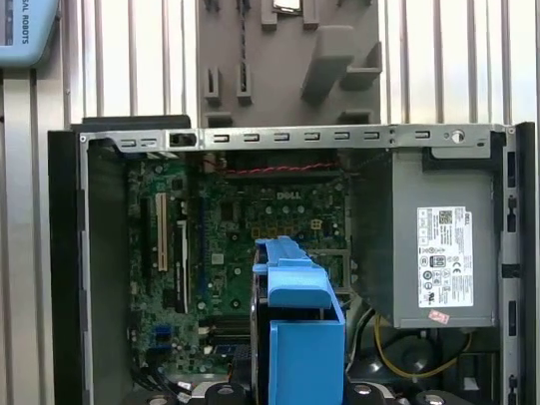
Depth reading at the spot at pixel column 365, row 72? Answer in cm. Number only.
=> 42.7
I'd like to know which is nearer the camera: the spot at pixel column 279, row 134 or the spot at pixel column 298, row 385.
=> spot at pixel column 298, row 385
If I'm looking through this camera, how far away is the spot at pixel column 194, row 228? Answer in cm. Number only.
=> 39.3
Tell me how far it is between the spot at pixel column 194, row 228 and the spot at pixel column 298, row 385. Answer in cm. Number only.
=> 29.9
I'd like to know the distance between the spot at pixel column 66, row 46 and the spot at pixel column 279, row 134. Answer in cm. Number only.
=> 33.3
